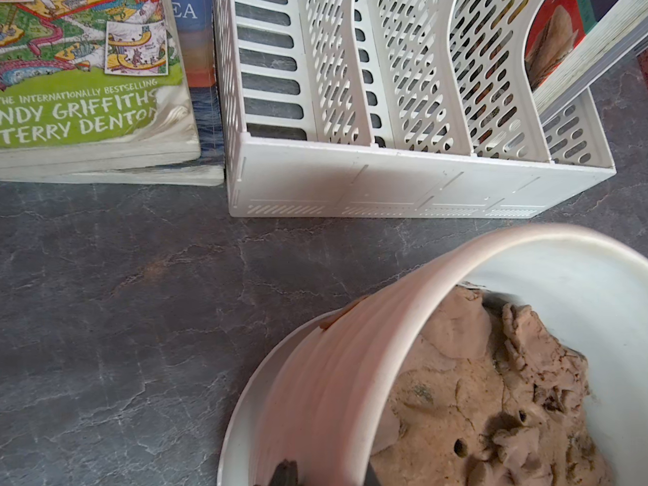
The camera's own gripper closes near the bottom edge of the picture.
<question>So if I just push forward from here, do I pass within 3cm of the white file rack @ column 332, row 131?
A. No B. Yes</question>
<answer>A</answer>
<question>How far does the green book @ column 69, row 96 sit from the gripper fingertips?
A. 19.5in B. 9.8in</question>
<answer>B</answer>
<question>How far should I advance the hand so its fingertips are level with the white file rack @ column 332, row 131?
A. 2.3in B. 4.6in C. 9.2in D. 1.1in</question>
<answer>C</answer>
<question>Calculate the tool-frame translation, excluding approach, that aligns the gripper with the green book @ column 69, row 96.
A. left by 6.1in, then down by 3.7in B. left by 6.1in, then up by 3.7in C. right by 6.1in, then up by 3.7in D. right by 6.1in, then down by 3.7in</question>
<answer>B</answer>
